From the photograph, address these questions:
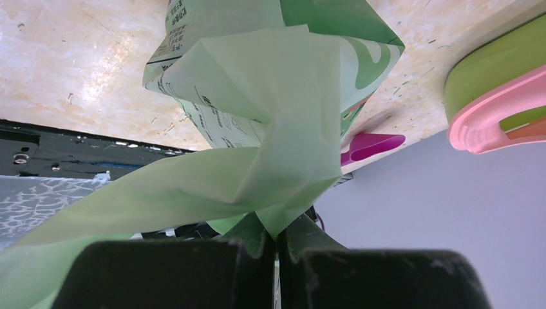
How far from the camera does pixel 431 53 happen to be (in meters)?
0.366

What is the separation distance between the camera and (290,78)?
0.273 feet

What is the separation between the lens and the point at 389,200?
858mm

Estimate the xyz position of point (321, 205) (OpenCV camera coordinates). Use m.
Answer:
(0.160, 0.185, 1.009)

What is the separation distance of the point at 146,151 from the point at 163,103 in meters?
0.118

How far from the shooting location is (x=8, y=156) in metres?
0.302

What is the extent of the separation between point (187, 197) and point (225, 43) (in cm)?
5.5

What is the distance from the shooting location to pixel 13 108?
10.32 inches

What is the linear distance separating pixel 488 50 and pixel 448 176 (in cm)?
47.8

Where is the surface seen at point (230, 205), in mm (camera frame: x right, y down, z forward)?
(-16, 17, 92)

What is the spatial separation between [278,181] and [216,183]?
23 mm

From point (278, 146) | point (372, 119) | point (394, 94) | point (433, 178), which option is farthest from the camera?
point (433, 178)

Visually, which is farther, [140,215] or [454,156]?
[454,156]

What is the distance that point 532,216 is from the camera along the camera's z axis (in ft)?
2.124

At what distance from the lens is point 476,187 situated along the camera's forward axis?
2.363 feet

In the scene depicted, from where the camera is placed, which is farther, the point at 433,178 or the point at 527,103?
the point at 433,178

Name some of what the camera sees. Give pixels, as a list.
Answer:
- light green litter bag (270, 129)

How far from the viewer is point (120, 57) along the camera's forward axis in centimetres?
24.2
